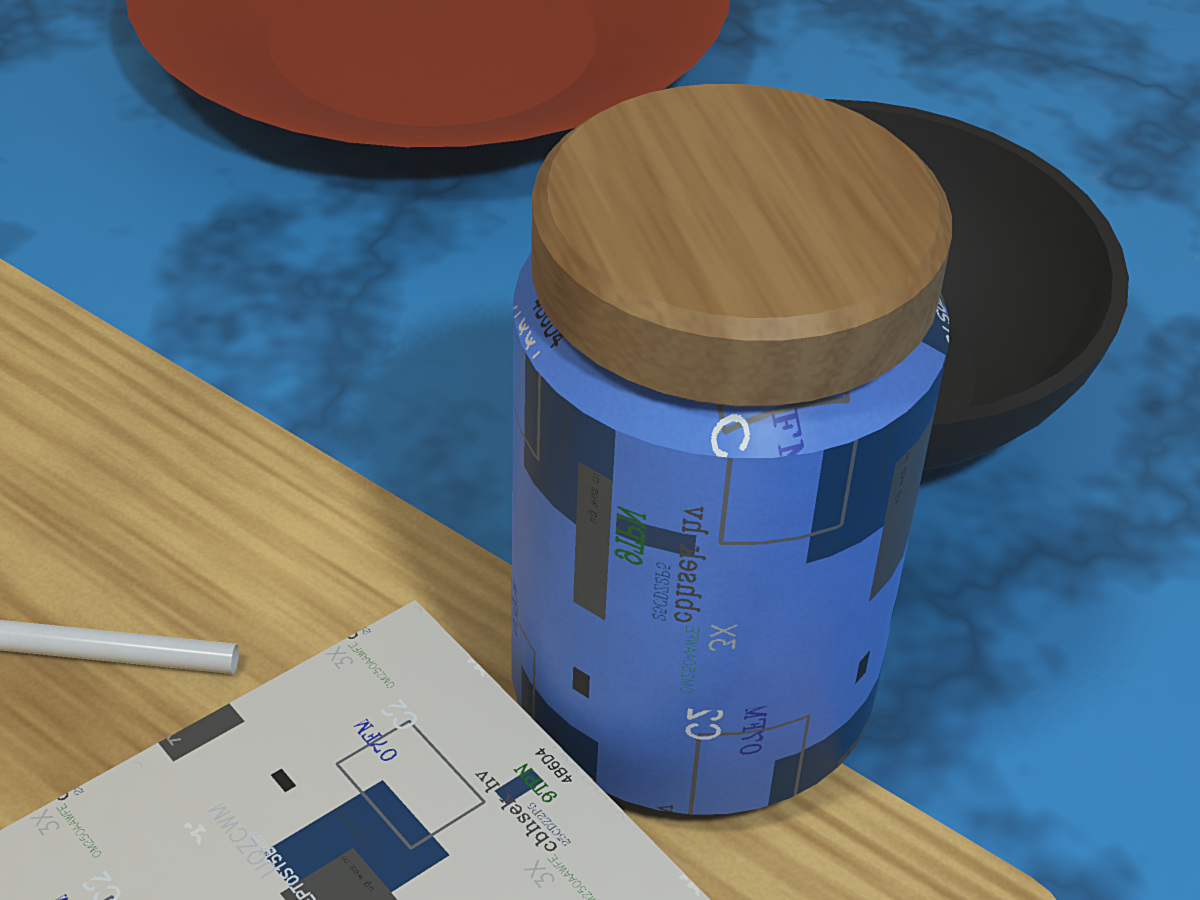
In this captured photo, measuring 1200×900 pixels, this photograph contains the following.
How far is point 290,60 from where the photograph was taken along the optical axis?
465 mm

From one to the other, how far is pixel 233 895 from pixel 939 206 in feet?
0.457

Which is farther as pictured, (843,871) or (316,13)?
(316,13)

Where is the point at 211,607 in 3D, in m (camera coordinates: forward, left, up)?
(0.345, 0.068, -0.028)

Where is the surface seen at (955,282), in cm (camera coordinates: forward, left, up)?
(40.6, -7.4, 3.5)

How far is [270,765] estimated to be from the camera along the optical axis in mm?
299

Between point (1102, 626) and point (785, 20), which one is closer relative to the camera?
point (1102, 626)

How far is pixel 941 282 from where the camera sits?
0.263 m

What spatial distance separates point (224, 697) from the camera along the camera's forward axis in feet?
1.084

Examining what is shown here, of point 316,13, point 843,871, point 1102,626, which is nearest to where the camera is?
point 843,871

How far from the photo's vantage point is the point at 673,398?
0.256 meters

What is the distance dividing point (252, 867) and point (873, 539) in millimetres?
102

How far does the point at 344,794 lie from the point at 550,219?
96 millimetres

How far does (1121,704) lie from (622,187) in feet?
0.453

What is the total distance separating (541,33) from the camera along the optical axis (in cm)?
47.8

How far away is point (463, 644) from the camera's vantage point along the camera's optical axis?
0.341m

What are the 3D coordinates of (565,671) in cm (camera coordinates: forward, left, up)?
(29.9, 0.5, -3.4)

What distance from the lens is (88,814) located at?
11.47 inches

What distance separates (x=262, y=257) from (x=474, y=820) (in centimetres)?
16.6

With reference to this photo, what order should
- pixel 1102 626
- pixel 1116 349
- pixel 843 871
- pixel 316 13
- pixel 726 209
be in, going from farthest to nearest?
pixel 316 13 > pixel 1116 349 > pixel 1102 626 > pixel 843 871 > pixel 726 209

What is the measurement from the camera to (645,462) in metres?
0.259

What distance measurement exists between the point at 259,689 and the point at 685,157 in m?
0.110
